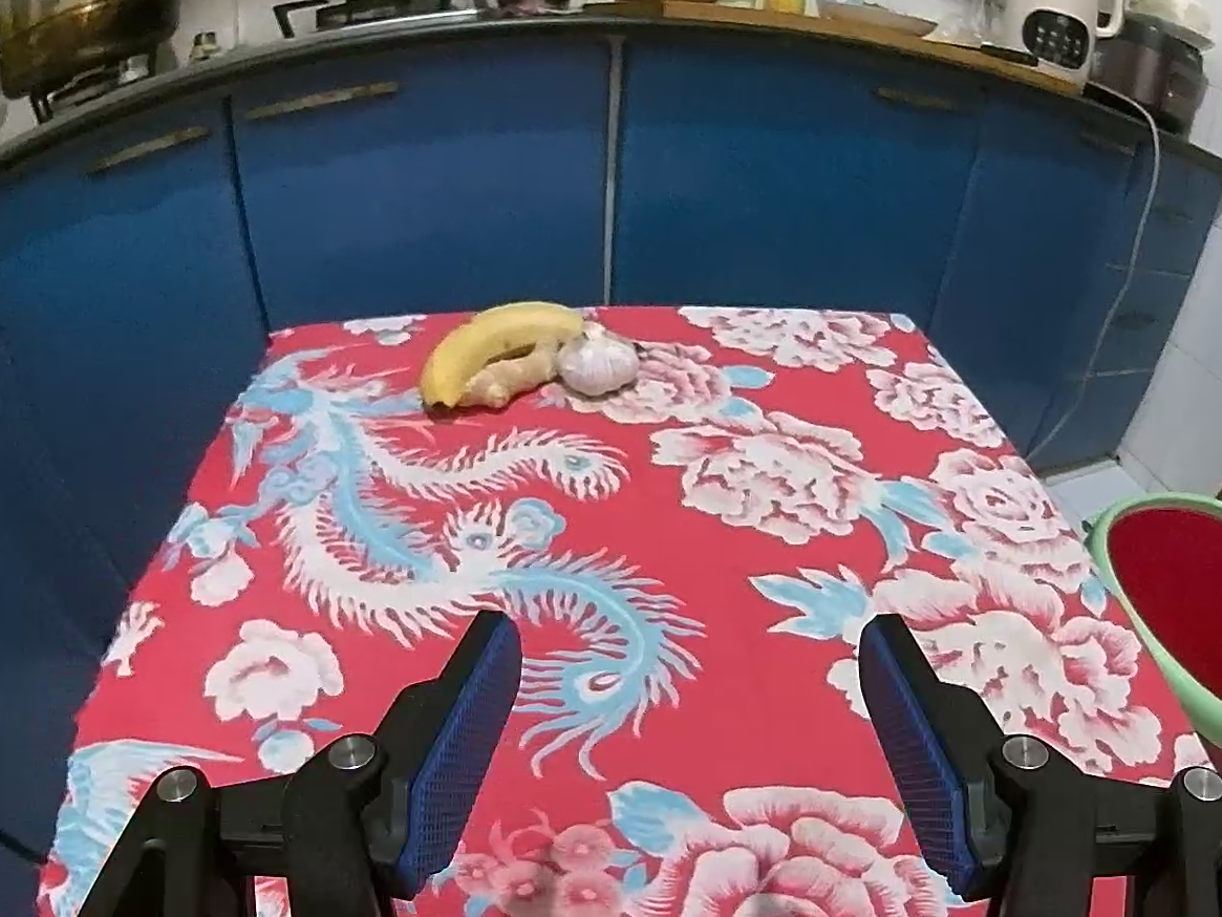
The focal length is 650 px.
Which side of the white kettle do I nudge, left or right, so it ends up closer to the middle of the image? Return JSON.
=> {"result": "right"}
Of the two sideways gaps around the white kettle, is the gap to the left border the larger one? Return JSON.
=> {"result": "yes"}
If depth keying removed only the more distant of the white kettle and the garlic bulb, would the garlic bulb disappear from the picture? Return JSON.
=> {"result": "no"}
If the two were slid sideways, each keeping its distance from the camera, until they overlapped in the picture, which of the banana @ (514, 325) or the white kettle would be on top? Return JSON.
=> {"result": "the banana"}
